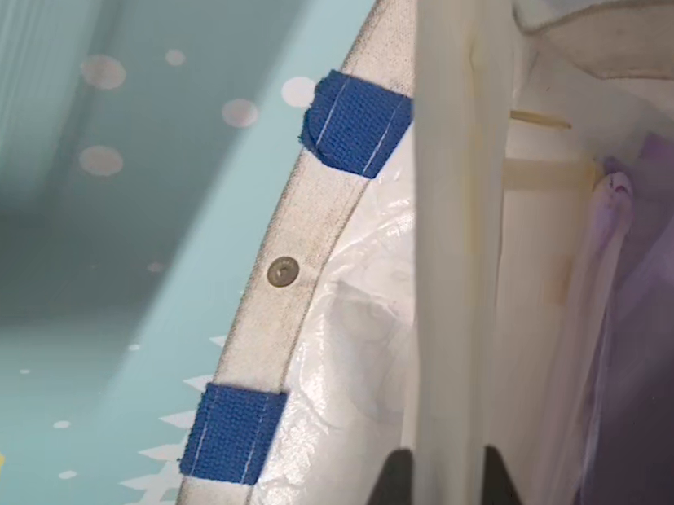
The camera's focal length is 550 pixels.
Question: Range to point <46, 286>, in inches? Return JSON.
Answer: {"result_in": 16.7}

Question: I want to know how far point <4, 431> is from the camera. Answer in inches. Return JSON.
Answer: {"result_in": 21.3}

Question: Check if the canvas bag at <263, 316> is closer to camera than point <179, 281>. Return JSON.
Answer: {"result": true}

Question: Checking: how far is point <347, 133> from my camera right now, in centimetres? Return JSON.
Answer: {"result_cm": 21.5}

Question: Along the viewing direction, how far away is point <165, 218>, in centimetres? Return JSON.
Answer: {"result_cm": 39.6}

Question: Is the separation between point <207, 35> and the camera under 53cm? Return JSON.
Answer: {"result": true}

